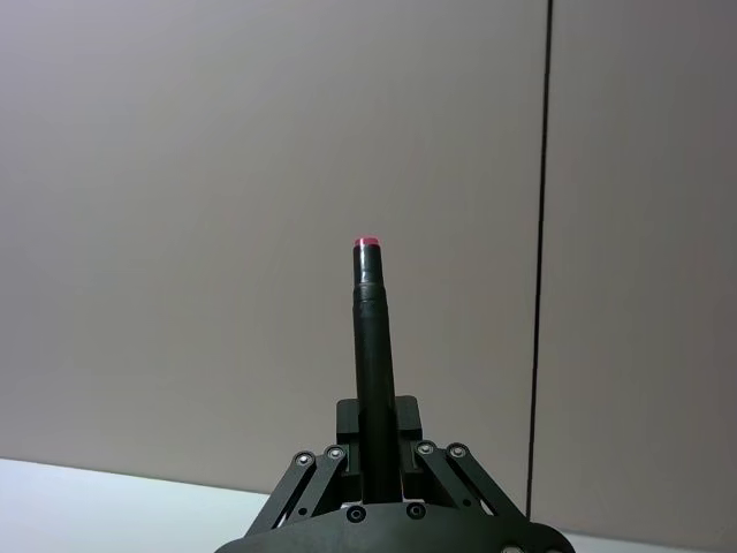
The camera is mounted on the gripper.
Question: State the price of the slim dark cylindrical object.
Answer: Can't tell from the photo.

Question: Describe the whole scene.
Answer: A black mechanical gripper at the bottom of the view holds a slim, dark, pen-like cylinder with a reddish tip pointing upward. Behind it is a plain greyish-beige surface with a thin dark line running down the right side. A pale, bright area shows along the bottom edge.

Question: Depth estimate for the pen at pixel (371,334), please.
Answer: About 165 millimetres

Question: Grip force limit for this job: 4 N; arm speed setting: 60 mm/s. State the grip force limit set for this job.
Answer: The grip force limit is 4 N.

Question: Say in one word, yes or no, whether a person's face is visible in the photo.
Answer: No

